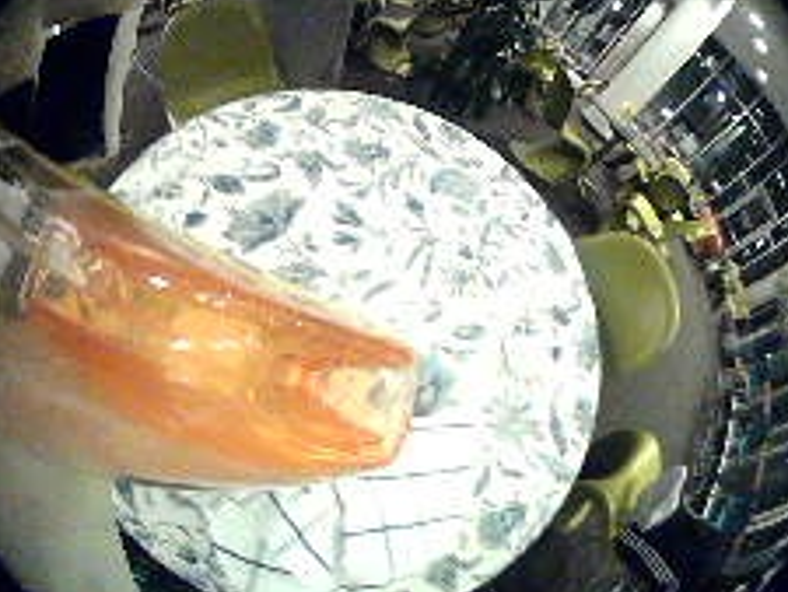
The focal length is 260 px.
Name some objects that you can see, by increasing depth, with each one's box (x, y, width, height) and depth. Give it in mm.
- yellow-green chair: [529, 63, 45, 67], 1577 mm
- yellow-green chair: [508, 133, 84, 53], 2036 mm

